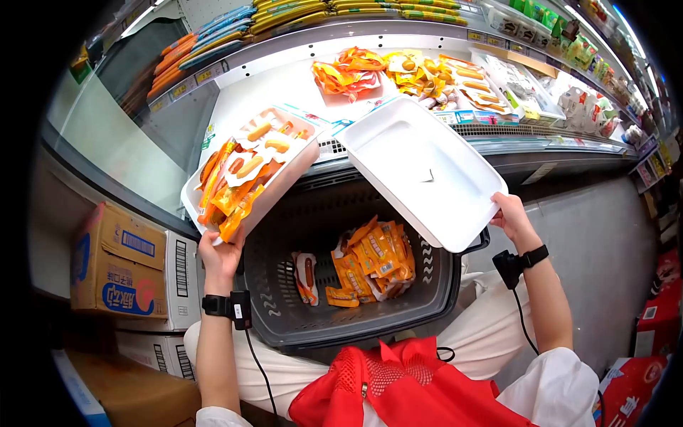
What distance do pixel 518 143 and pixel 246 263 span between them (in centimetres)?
91.1

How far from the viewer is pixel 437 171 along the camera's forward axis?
1.549 feet

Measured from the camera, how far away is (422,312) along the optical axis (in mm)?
422

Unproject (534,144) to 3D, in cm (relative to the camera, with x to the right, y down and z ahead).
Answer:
(63.5, -31.2, 57.6)

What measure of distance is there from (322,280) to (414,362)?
0.483 metres

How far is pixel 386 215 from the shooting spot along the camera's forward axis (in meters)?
0.697

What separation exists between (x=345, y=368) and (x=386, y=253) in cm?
37.5

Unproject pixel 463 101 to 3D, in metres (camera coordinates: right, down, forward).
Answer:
(0.319, -0.398, 0.547)

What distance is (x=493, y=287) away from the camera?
0.443 meters

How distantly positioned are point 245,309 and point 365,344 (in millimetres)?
316

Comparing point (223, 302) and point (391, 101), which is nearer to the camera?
point (223, 302)

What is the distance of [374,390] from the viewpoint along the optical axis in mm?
279

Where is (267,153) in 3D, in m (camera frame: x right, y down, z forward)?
(-0.193, -0.155, 0.400)

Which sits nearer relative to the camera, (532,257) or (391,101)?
(532,257)

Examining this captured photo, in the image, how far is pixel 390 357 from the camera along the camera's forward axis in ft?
1.192

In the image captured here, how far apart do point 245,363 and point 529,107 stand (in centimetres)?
105.0

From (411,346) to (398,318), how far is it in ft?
0.242

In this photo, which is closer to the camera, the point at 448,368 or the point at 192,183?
the point at 448,368

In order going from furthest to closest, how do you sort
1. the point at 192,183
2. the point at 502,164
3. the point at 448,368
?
the point at 502,164 > the point at 192,183 > the point at 448,368

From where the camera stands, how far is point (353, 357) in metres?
0.346

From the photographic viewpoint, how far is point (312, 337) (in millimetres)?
400

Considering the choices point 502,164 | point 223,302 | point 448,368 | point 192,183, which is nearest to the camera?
point 448,368

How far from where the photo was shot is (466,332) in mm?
382
